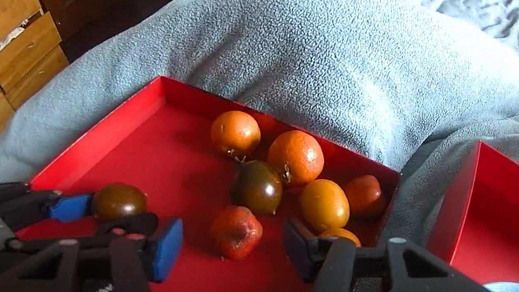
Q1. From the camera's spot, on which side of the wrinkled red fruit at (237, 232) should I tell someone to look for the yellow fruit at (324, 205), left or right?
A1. right

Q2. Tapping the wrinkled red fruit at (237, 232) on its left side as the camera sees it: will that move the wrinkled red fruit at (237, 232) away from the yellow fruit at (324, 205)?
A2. no

